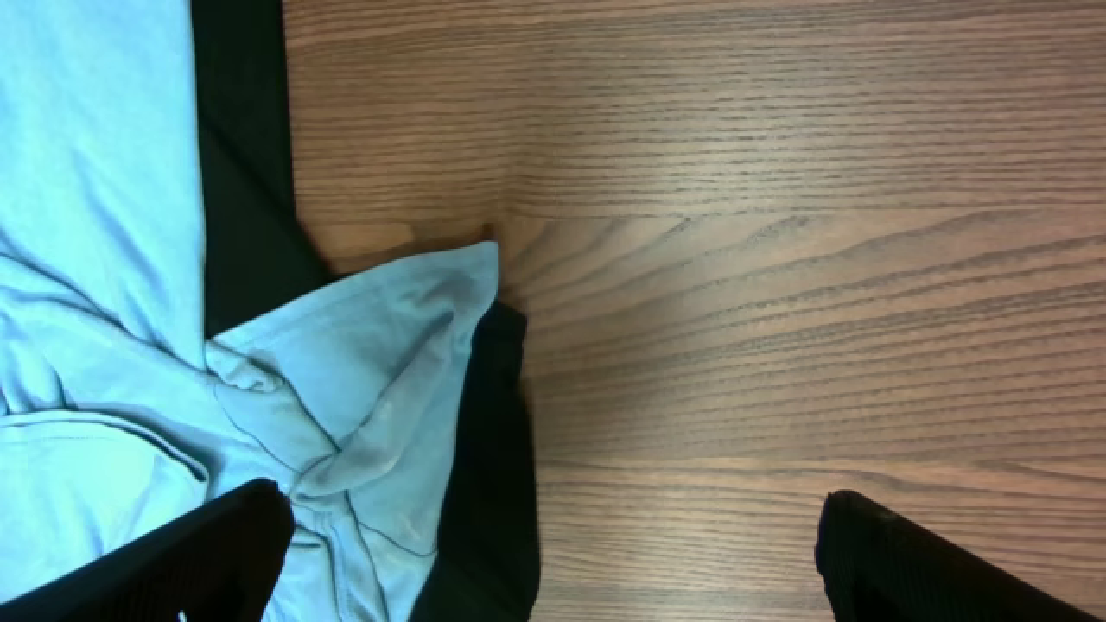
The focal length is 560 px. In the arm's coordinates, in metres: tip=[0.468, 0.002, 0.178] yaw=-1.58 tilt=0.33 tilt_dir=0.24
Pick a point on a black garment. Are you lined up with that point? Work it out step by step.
Black garment: pixel (266, 268)
Where the gripper would land: (584, 331)
Error right in the picture ≈ -0.151 m
Error up in the picture ≈ 0.029 m
Picture right, in the arm's axes = (cos(yaw), sin(yaw)) = (cos(-1.58), sin(-1.58)) = (-0.009, -1.000)
Picture up, in the arm's axes = (-sin(yaw), cos(yaw)) = (1.000, -0.009)
Move = error right × picture right + error up × picture up = -0.151 × (-0.009, -1.000) + 0.029 × (1.000, -0.009) = (0.030, 0.151) m
New position = tip + move = (0.468, 0.002) + (0.030, 0.151) = (0.498, 0.153) m
Distance to move = √(0.030² + 0.151²) = 0.154 m
Lined up (within 0.02 m)? 0.154 ≥ 0.02, so no
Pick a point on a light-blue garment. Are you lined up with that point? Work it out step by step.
Light-blue garment: pixel (156, 415)
Where the gripper would land: (584, 331)
Error right in the picture ≈ -0.216 m
Error up in the picture ≈ -0.047 m
Picture right, in the arm's axes = (cos(yaw), sin(yaw)) = (cos(-1.58), sin(-1.58)) = (-0.009, -1.000)
Picture up, in the arm's axes = (-sin(yaw), cos(yaw)) = (1.000, -0.009)
Move = error right × picture right + error up × picture up = -0.216 × (-0.009, -1.000) + (-0.047) × (1.000, -0.009) = (-0.045, 0.216) m
New position = tip + move = (0.468, 0.002) + (-0.045, 0.216) = (0.423, 0.218) m
Distance to move = √((-0.045)² + 0.216²) = 0.221 m
Lined up (within 0.02 m)? 0.221 ≥ 0.02, so no
